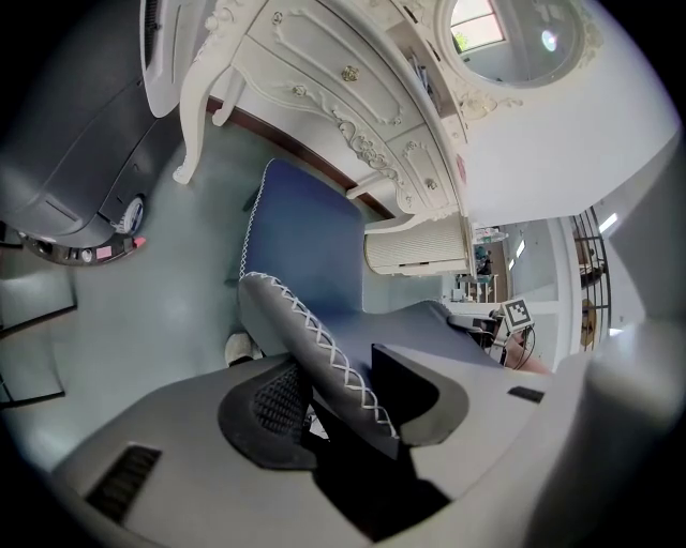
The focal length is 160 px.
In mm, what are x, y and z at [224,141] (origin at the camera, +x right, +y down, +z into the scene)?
(-580, -642, 563)

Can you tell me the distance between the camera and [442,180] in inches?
17.32

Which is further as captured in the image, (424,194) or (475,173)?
(475,173)

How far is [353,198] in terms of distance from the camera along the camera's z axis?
120.1cm

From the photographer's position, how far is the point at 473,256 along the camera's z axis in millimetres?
773

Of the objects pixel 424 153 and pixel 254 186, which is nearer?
pixel 424 153

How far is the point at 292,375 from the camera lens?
0.07 m

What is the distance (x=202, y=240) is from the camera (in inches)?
21.12

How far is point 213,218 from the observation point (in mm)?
569

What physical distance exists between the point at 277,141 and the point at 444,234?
1117 mm

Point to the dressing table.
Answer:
[323,76]

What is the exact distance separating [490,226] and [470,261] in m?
1.15

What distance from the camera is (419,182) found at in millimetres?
476

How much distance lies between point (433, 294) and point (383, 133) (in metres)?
3.05

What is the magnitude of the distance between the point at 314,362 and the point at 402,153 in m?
0.53

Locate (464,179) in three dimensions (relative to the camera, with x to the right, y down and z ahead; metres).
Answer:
(0.442, -0.333, 0.454)

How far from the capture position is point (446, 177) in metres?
0.42

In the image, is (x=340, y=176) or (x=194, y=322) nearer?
(x=194, y=322)
